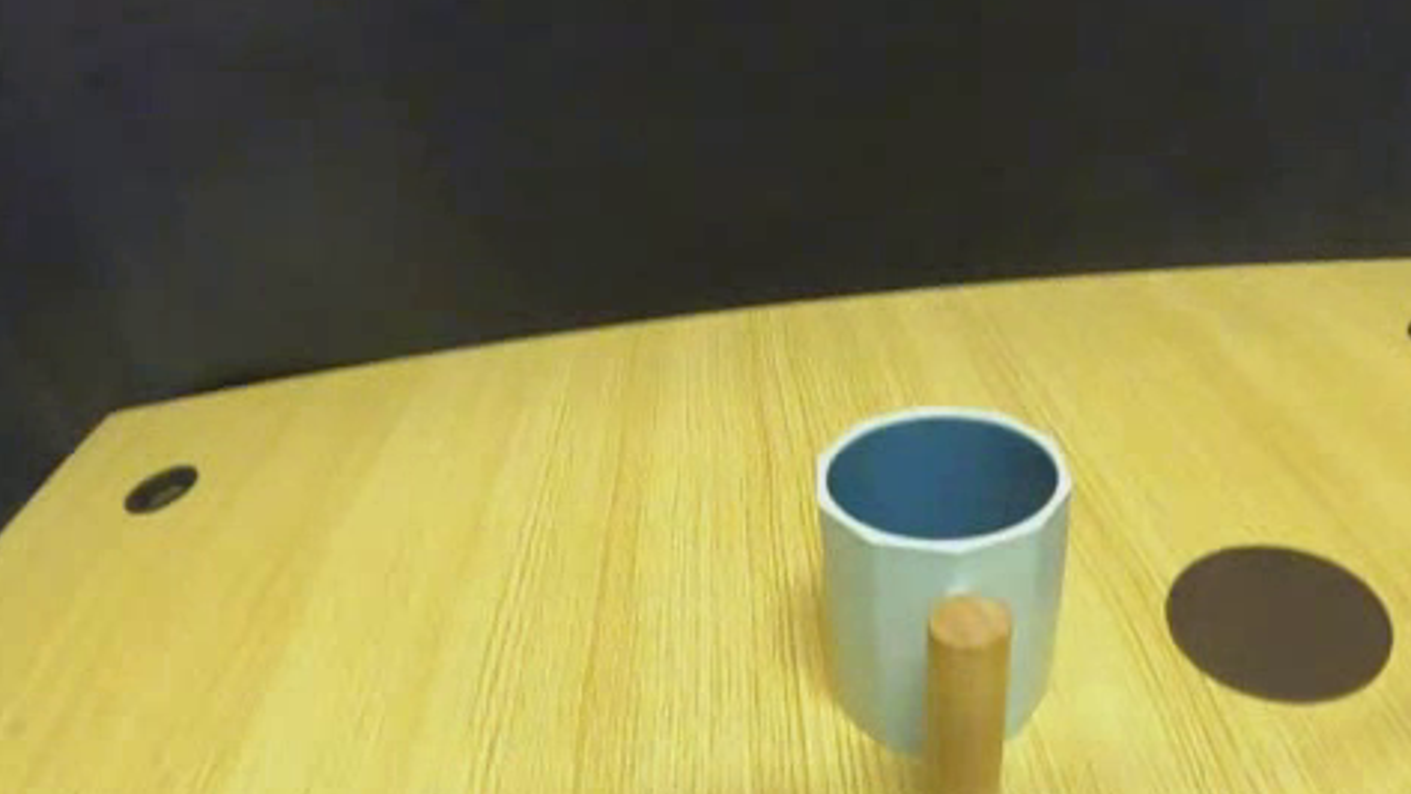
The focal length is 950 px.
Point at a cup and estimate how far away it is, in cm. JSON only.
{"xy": [938, 482], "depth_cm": 34.2}
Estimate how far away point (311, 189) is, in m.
0.55
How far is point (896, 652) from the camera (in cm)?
29.6
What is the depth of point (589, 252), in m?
0.62
